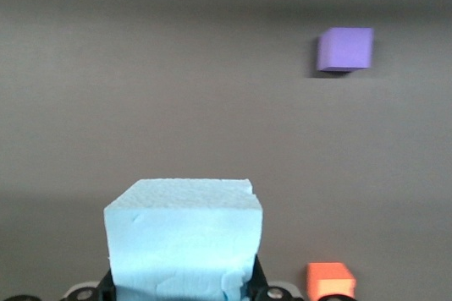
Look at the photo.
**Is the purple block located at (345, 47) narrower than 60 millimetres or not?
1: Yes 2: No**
2: No

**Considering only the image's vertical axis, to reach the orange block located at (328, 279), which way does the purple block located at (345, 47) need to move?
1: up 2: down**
2: down

